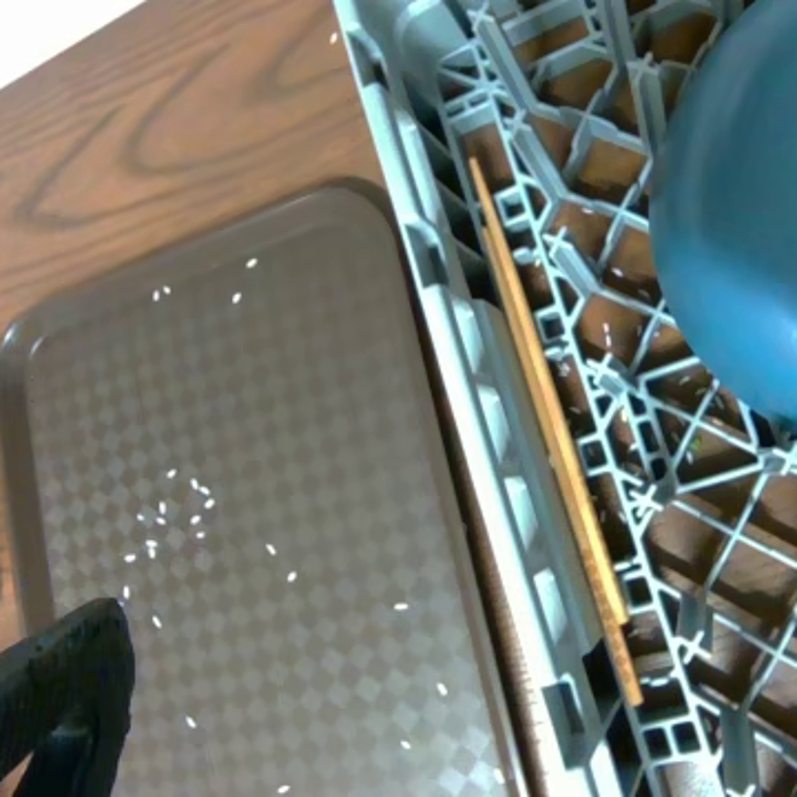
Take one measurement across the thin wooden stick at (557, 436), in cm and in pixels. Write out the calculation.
Actual size ≈ 27.4 cm
Edge pixels: (472, 158), (639, 702)
Apparent size = sqrt((639 - 472)^2 + (702 - 158)^2) = 569 px
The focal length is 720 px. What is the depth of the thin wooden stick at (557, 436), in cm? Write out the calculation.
Distance from the camera = focal length * actual size / apparent size = 720 * 27.4 / 569 = 34.7 cm
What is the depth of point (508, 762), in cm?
35.7
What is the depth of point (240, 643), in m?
0.41
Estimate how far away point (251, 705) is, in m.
0.40
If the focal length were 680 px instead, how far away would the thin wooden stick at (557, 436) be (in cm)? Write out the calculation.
Distance from the camera = focal length * actual size / apparent size = 680 * 27.4 / 569 = 32.7 cm
